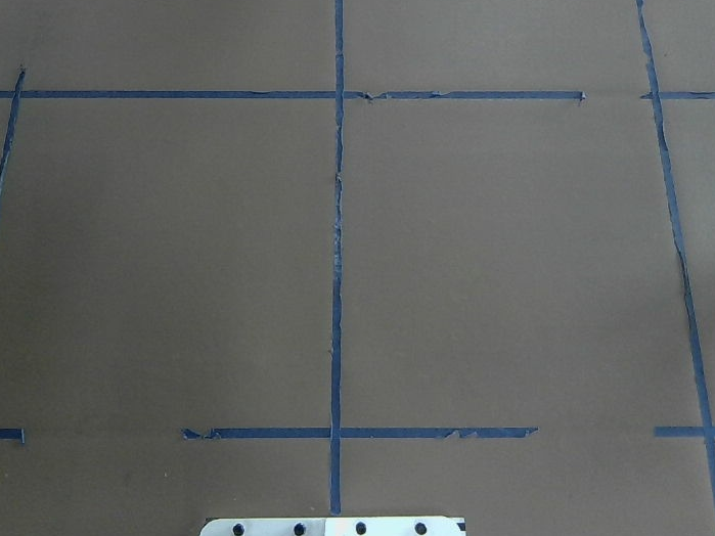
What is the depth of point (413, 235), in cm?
83.2
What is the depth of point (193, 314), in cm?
79.6
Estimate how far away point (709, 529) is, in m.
0.726
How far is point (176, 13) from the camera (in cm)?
93.3
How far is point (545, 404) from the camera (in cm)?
76.7
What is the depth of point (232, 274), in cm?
81.7
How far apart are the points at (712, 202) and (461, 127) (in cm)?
31.0
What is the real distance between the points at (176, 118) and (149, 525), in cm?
45.5
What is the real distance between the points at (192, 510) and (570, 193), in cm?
54.5
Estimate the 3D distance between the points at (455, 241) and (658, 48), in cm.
37.9
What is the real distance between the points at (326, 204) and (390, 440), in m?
0.272
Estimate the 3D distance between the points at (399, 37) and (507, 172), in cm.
22.7
